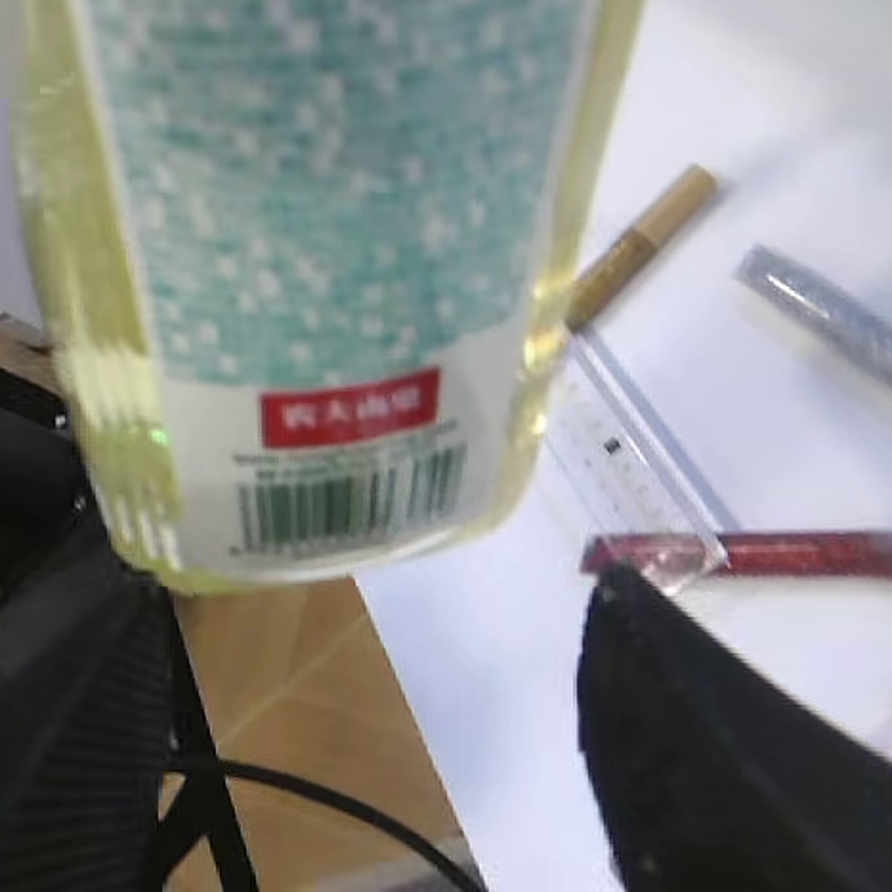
For the fingertips to be even with the ruler located at (635, 463), the arm must advance 198mm.
Compared with the fingertips, the ruler located at (635, 463) sits off to the side by 99mm to the right.
